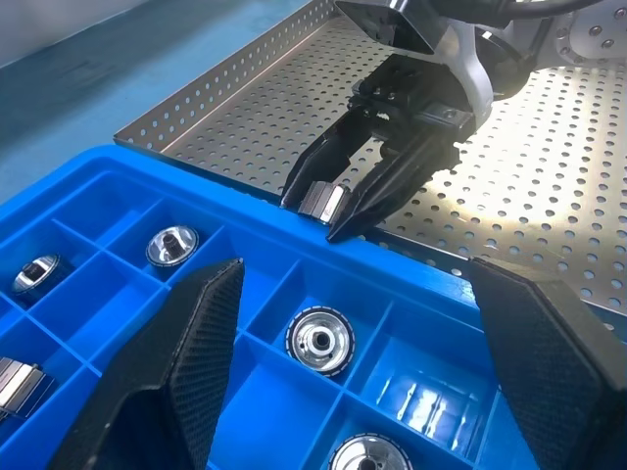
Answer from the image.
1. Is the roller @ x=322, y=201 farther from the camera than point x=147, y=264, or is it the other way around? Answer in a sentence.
In terms of distance to the camera, between the roller @ x=322, y=201 and point x=147, y=264 the larger belongs to point x=147, y=264.
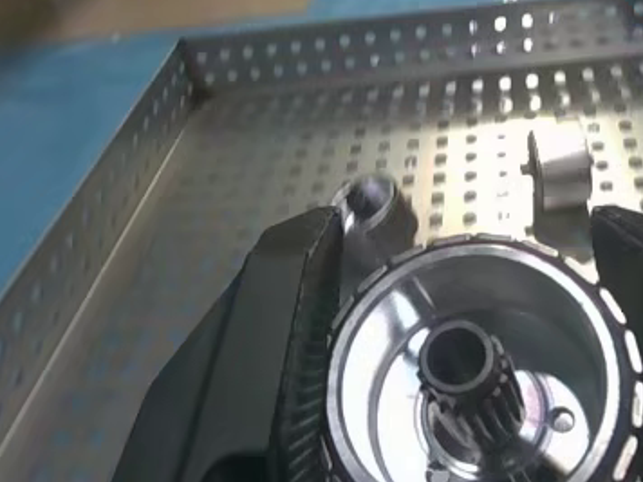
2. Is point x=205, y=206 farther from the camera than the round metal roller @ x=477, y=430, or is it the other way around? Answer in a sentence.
In terms of distance to the camera, between point x=205, y=206 and the round metal roller @ x=477, y=430 the larger belongs to point x=205, y=206.
